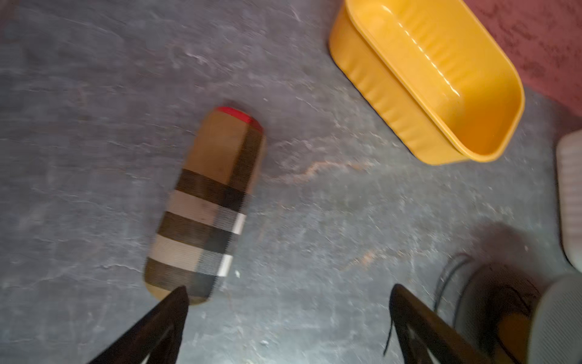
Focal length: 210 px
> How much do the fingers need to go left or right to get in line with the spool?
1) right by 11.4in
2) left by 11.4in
1
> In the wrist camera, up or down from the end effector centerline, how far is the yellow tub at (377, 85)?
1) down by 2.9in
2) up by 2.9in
2
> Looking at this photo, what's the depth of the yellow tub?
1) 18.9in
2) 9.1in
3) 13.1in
2
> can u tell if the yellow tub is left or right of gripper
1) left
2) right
2
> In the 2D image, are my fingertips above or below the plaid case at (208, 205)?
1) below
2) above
1
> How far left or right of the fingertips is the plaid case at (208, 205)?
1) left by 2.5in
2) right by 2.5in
1
